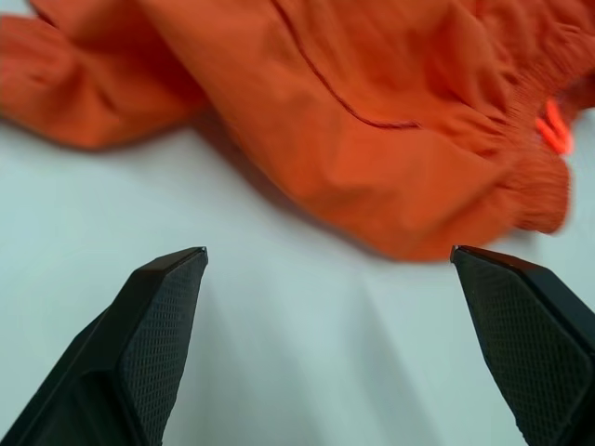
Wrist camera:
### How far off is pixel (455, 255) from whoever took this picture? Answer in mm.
Estimated at 101 millimetres.

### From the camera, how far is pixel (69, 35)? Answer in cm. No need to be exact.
I'd estimate 13 centimetres.

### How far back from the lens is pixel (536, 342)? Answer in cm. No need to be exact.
About 7 centimetres.

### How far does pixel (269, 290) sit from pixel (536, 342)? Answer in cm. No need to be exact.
My estimate is 9 centimetres.

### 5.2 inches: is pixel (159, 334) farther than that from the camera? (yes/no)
no

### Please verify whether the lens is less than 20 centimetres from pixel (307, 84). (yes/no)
yes

